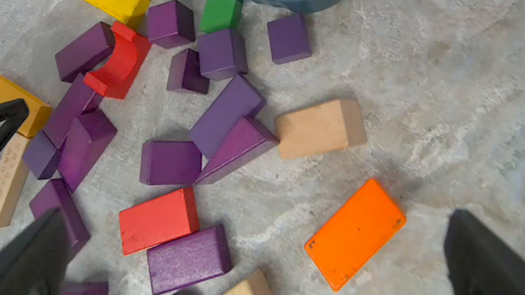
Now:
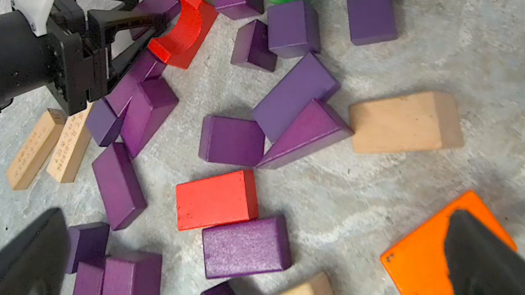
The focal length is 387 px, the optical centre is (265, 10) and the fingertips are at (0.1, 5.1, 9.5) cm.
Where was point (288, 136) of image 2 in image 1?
[222, 151]
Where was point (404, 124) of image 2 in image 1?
[319, 129]
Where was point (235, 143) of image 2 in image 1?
[174, 164]
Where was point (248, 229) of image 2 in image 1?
[190, 242]
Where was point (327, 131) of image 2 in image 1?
[256, 143]
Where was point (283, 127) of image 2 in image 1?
[217, 144]
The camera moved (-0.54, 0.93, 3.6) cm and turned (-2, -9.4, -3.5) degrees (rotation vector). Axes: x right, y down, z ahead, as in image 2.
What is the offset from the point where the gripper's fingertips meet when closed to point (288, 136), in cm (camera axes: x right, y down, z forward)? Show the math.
In image 1: (222, 151)
Lens distortion: small, but non-square pixels can throw off triangulation
Depth ≈ 25.5 cm
Right of the camera ≈ 1.5 cm
Down from the camera ≈ 7.8 cm
From the fingertips = (right, down, depth) - fingertips = (1.5, 7.8, 25.5) - (0.1, 5.1, 9.5) = (1.4, 2.7, 16.0) cm
Between the fingers? no
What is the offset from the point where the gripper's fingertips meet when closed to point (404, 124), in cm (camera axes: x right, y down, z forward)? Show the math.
In image 1: (319, 129)
Lens distortion: small
Corrected for the turn = (319, 129) rotated by (2, 9.4, 3.5) degrees = (378, 123)
Disparity in x = 378 - 404 = -26 px
Pixels from centre = 378 - 265 = 113 px
Depth = (focal length * move right - pixels from centre * move ahead) / disparity = (387 * (-0.54) - 113 * 3.6) / (-26) = (-208.98 - 406.8) / (-26) = -615.78 / (-26) = 23.7 cm
Right of the camera ≈ 8.6 cm
Down from the camera ≈ 6.5 cm
From the fingertips = (right, down, depth) - fingertips = (8.6, 6.5, 23.7) - (0.1, 5.1, 9.5) = (8.5, 1.4, 14.2) cm
Between the fingers? no
